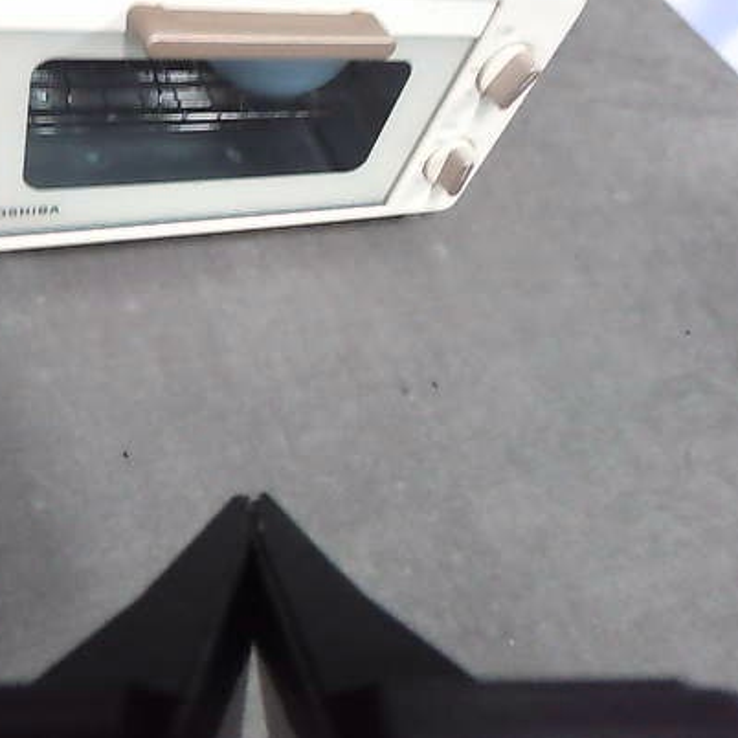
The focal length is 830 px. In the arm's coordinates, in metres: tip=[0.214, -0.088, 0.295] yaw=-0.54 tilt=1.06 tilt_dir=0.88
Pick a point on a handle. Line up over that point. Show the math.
Handle: at (169, 32)
Where the gripper would land: below the picture
Error right in the picture ≈ -0.013 m
Error up in the picture ≈ 0.282 m
Picture right, in the arm's axes = (cos(yaw), sin(yaw)) = (cos(-0.54), sin(-0.54)) = (0.858, -0.514)
Picture up, in the arm's axes = (-sin(yaw), cos(yaw)) = (0.514, 0.858)
Move = error right × picture right + error up × picture up = -0.013 × (0.858, -0.514) + 0.282 × (0.514, 0.858) = (0.134, 0.249) m
New position = tip + move = (0.214, -0.088) + (0.134, 0.249) = (0.348, 0.161) m
Length of the move = √(0.134² + 0.249²) = 0.283 m
Lined up before the move (within 0.02 m)? 0.283 ≥ 0.02, so no
